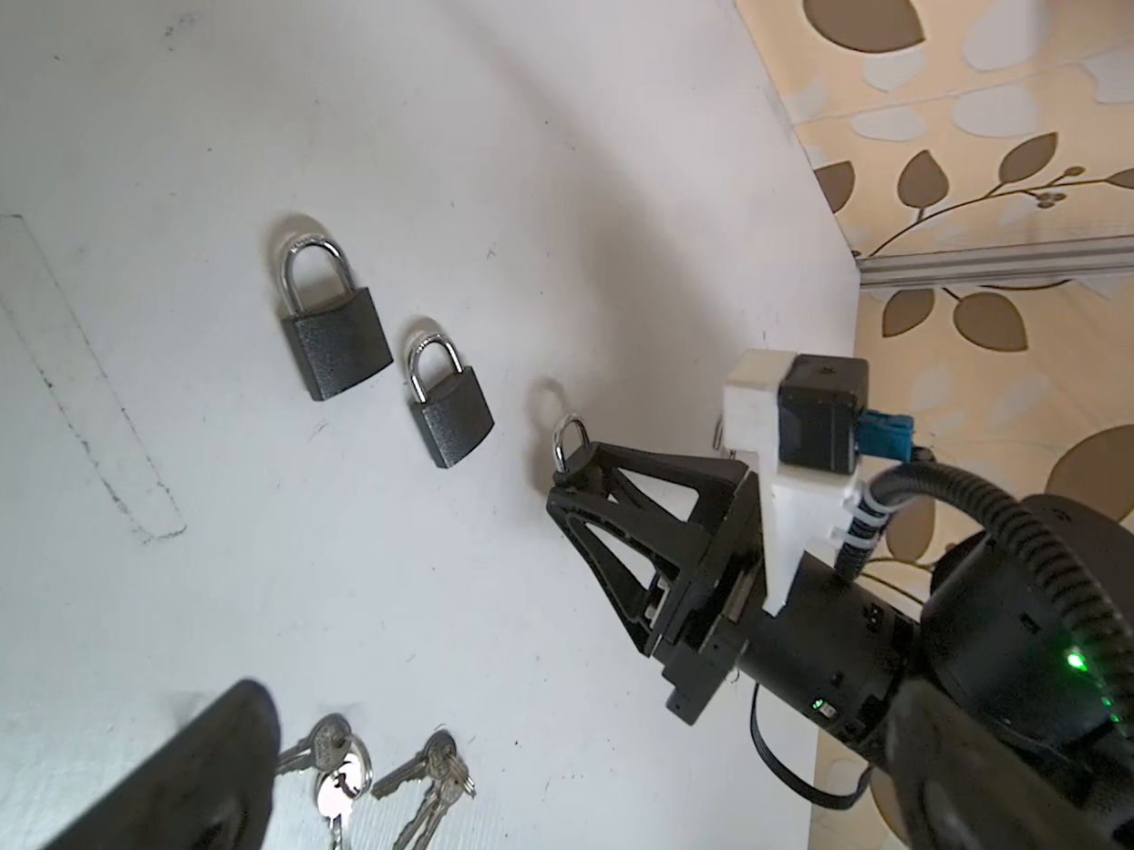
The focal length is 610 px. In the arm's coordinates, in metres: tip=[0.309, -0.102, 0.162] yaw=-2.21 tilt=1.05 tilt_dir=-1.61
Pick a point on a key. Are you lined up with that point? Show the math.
Key: at (343, 783)
Going straight down, the gripper lands at: (162, 573)
Gap right in the image ≈ 0.059 m
Gap up in the image ≈ -0.083 m
Image right, in the arm's axes = (cos(yaw), sin(yaw)) = (cos(-2.21), sin(-2.21)) = (-0.597, -0.803)
Image up, in the arm's axes = (-sin(yaw), cos(yaw)) = (0.803, -0.597)
Move = gap right * image right + gap up * image up = 0.059 * (-0.597, -0.803) + (-0.083) * (0.803, -0.597) = (-0.102, 0.002) m
New position = tip + move = (0.309, -0.102) + (-0.102, 0.002) = (0.207, -0.100) m
Length of the move = sqrt((-0.102)^2 + 0.002^2) = 0.102 m
Lined up (within 0.02 m)? 0.102 >= 0.02, so no
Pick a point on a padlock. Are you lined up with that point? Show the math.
Padlock: at (336, 339)
Going straight down, the gripper lands at: (162, 573)
Gap right in the image ≈ 0.045 m
Gap up in the image ≈ 0.067 m
Image right, in the arm's axes = (cos(yaw), sin(yaw)) = (cos(-2.21), sin(-2.21)) = (-0.597, -0.803)
Image up, in the arm's axes = (-sin(yaw), cos(yaw)) = (0.803, -0.597)
Move = gap right * image right + gap up * image up = 0.045 * (-0.597, -0.803) + 0.067 * (0.803, -0.597) = (0.027, -0.076) m
New position = tip + move = (0.309, -0.102) + (0.027, -0.076) = (0.336, -0.178) m
Length of the move = sqrt(0.027^2 + (-0.076)^2) = 0.081 m
Lined up (within 0.02 m)? 0.081 >= 0.02, so no
